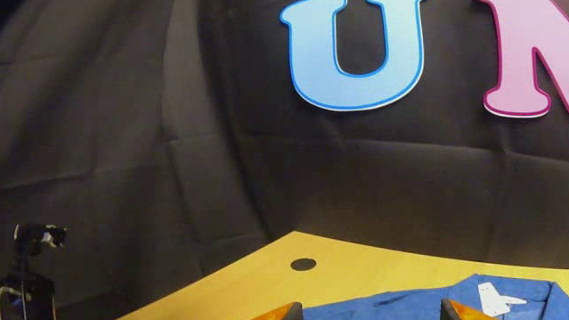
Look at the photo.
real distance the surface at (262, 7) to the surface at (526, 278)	89 centimetres
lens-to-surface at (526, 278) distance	33 centimetres
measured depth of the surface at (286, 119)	65 centimetres
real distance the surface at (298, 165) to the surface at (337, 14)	39 centimetres
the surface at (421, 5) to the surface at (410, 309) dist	59 centimetres
